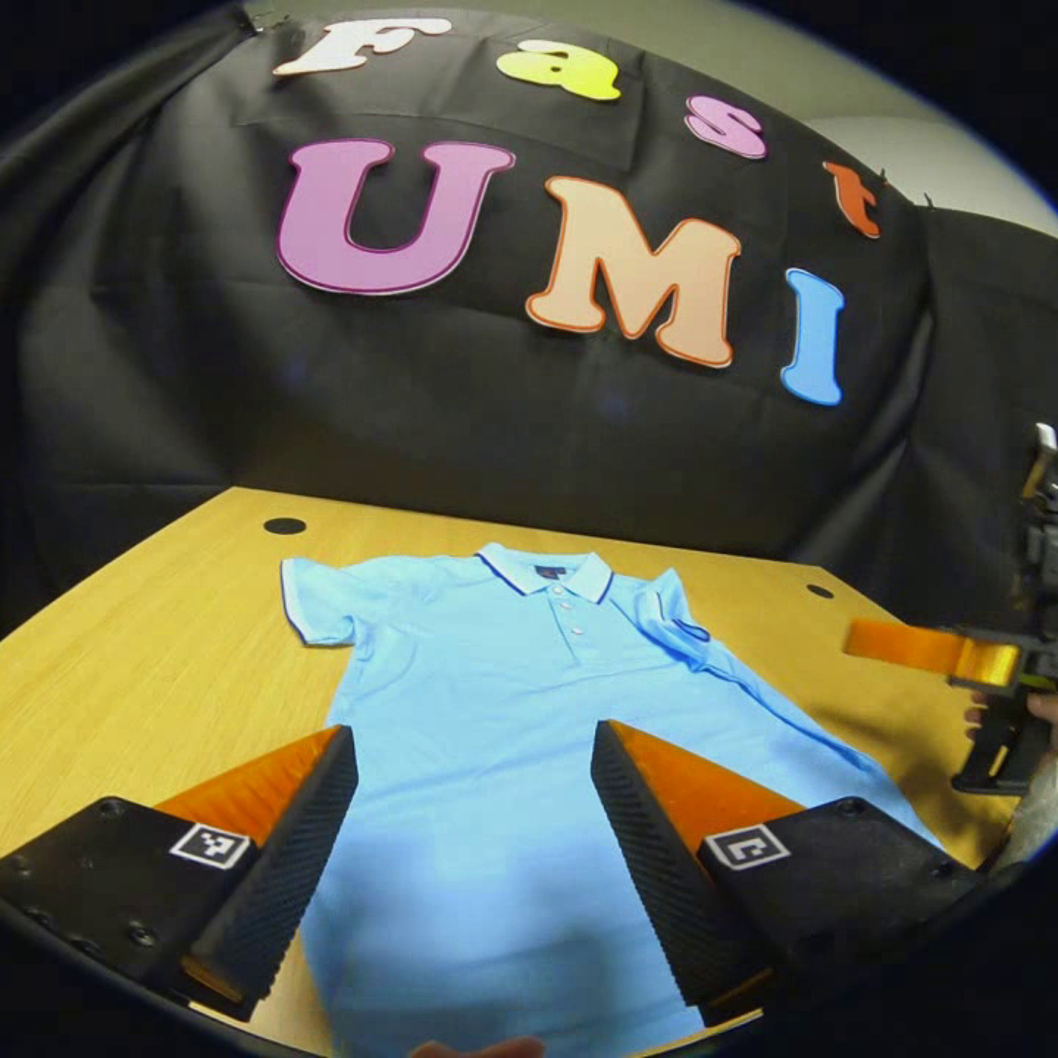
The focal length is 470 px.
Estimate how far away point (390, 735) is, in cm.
25.1
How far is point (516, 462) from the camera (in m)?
0.629
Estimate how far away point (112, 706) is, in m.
0.190
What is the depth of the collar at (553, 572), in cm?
52.3
